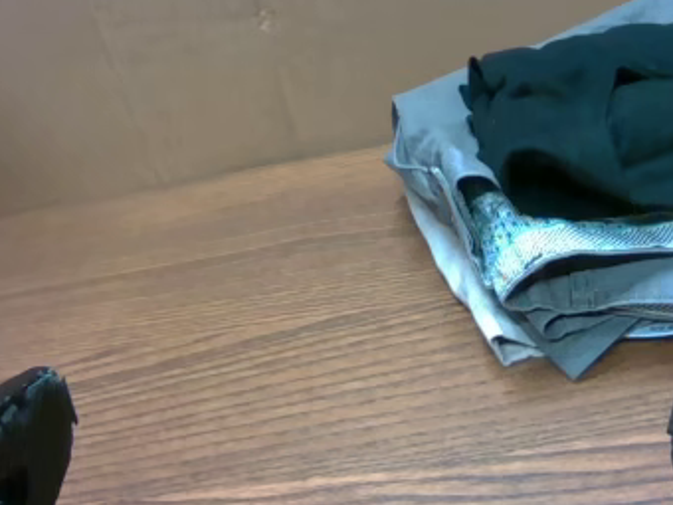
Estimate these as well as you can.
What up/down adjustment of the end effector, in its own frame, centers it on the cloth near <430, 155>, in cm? 7.8 cm down
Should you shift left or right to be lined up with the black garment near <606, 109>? right
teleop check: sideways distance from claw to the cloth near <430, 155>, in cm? 3.4 cm to the right
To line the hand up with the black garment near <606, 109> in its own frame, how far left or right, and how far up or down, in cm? 12.5 cm to the right, 4.2 cm down
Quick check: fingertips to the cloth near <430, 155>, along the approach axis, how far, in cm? 27.6 cm
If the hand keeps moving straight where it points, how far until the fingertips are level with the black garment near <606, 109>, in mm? 255 mm
